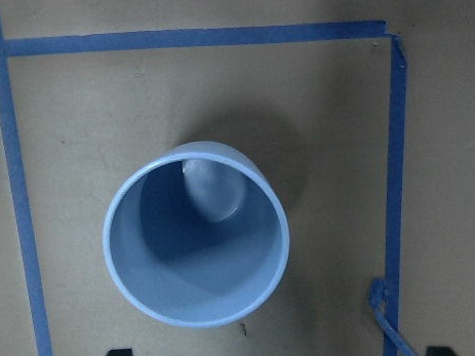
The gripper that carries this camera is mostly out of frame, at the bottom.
Do we move right or left to line up with the blue cup located at (195, 247)?

left

Estimate the vertical offset, in the gripper's own frame, from the end-effector axis to the blue cup located at (195, 247). Answer in centimetres.

0.7 centimetres up

Depth of the blue cup located at (195, 247) from the viewer, in centimetres?

approximately 27.9 centimetres

